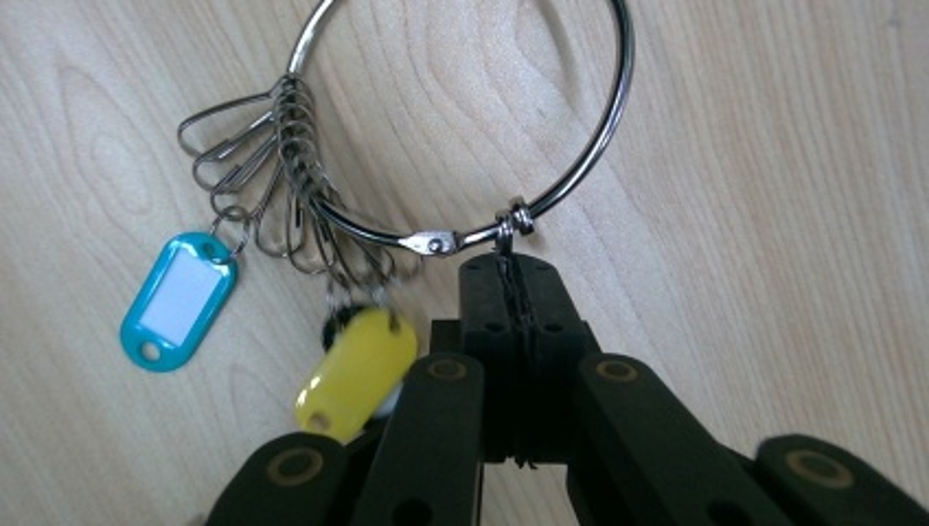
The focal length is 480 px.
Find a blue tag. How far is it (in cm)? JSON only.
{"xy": [180, 303], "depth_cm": 13.9}
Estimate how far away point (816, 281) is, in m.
0.141
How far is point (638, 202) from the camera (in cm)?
13.8
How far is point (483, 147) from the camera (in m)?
0.135
